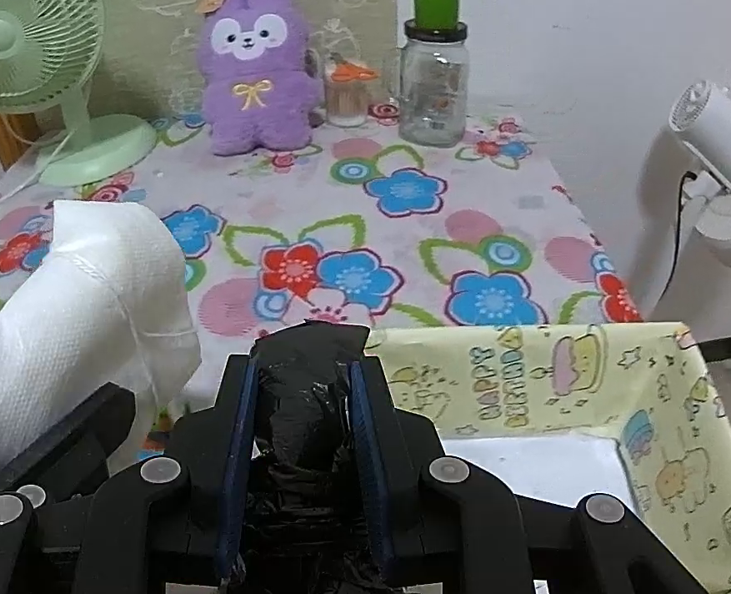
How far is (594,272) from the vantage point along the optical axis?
1.397ft

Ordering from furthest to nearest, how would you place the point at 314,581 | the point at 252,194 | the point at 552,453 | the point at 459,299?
the point at 252,194
the point at 459,299
the point at 552,453
the point at 314,581

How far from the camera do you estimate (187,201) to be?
0.510 m

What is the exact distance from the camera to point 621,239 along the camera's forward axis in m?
0.891

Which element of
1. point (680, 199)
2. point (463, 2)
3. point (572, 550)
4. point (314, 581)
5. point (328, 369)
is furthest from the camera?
point (680, 199)

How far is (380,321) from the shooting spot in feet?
1.269

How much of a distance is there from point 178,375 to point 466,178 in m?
0.443

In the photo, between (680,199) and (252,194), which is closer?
(252,194)

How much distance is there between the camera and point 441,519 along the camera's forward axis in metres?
0.078

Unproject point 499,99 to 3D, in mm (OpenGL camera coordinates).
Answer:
(204, 284, -700)

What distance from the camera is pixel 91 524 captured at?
2.53 inches

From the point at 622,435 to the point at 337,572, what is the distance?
24.6 centimetres

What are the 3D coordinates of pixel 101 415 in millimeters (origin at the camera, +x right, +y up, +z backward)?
(-64, -31, -113)

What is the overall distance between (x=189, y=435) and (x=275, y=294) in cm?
31.9

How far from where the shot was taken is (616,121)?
0.729 meters

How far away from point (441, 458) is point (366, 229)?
1.297ft

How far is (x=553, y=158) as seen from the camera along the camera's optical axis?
0.772 metres

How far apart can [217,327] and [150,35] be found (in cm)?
47.9

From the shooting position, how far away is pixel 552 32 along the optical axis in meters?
0.631

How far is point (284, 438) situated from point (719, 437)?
206 millimetres

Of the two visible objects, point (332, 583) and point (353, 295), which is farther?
point (353, 295)

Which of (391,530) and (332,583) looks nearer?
(391,530)

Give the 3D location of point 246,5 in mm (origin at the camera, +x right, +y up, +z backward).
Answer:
(-141, 358, -548)
